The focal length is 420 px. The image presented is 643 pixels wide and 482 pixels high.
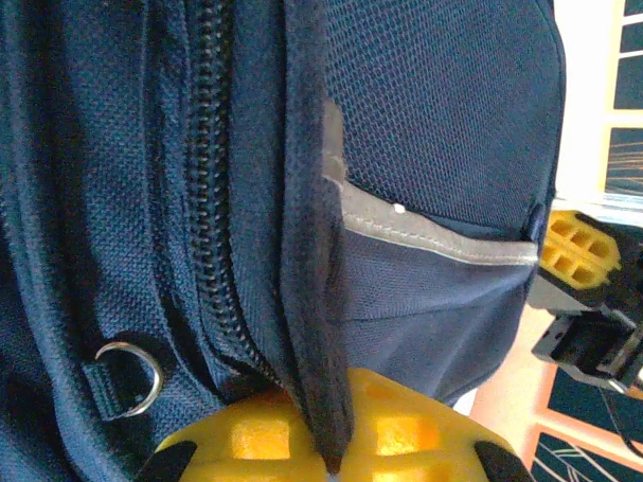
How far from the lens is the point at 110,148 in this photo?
0.072m

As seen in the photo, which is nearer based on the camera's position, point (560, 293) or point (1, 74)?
point (1, 74)

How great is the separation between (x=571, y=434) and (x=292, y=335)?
858 mm

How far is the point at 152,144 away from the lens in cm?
7.0

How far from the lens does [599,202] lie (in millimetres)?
839

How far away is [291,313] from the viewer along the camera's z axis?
70 mm

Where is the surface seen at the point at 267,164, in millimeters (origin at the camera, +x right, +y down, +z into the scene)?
(-9, -12, 68)

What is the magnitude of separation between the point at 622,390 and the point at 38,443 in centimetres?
27.2

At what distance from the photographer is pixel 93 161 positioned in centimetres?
7.3

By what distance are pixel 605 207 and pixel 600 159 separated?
0.141 metres

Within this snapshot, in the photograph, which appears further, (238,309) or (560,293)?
(560,293)

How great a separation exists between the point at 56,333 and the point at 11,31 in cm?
5.2

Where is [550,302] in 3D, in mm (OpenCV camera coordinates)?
(144, 39, 263)

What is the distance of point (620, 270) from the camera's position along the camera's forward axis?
242mm

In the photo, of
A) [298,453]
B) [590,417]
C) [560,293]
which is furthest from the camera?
[590,417]

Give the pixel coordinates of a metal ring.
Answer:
(127, 377)

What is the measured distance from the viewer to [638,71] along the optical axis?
0.555 meters

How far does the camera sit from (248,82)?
0.065 metres
